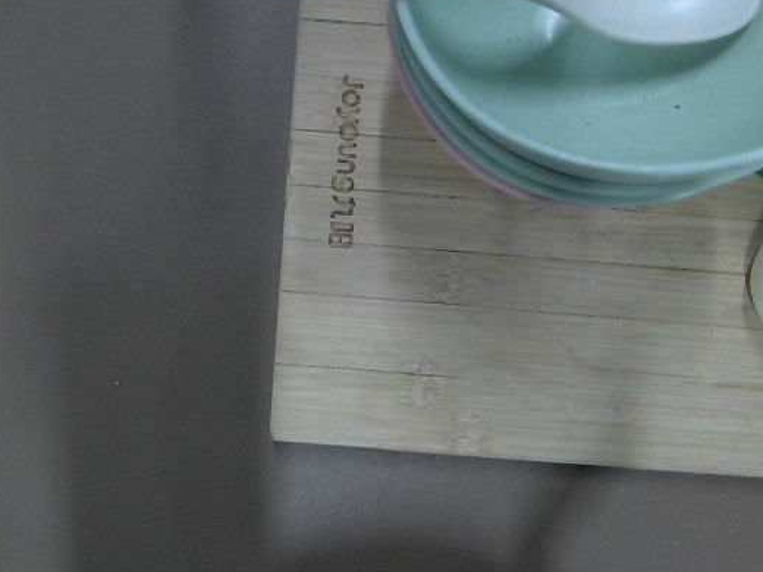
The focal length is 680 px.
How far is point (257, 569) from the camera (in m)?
0.303
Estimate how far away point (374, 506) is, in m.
0.301
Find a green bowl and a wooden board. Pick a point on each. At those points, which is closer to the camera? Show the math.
Green bowl: pixel (587, 106), depth ≈ 21.9 cm
Wooden board: pixel (483, 323), depth ≈ 28.3 cm
Compare the depths: 21.9 < 28.3
Answer: green bowl
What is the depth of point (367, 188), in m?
0.280
